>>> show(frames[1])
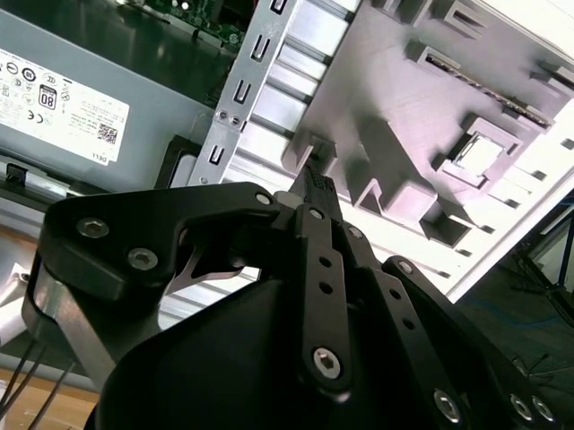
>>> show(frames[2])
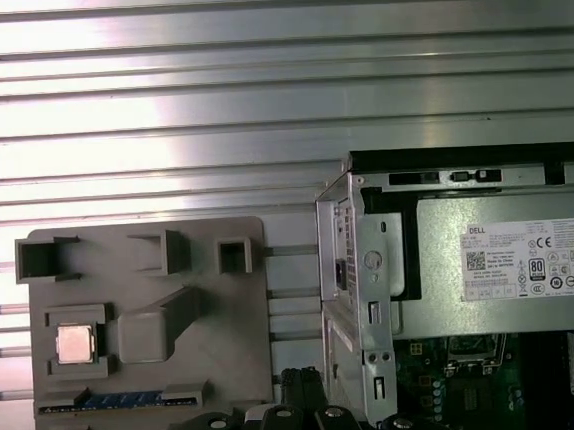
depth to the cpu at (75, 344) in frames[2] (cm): 34
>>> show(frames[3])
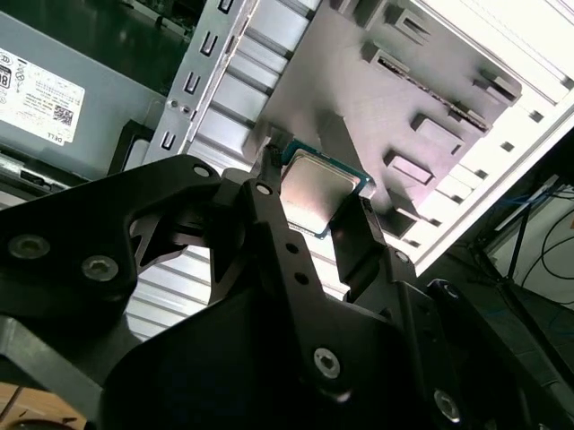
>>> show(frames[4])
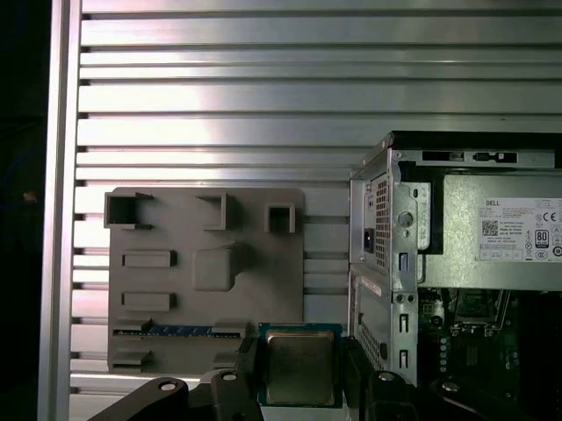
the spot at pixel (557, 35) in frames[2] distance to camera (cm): 40
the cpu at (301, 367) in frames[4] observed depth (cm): 15
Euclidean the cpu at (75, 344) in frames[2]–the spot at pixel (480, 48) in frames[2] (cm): 47
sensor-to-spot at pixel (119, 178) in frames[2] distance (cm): 37
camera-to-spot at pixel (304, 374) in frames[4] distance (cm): 15
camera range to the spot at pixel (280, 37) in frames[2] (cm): 39
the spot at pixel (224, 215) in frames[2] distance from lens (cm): 37
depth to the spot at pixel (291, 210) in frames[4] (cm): 35
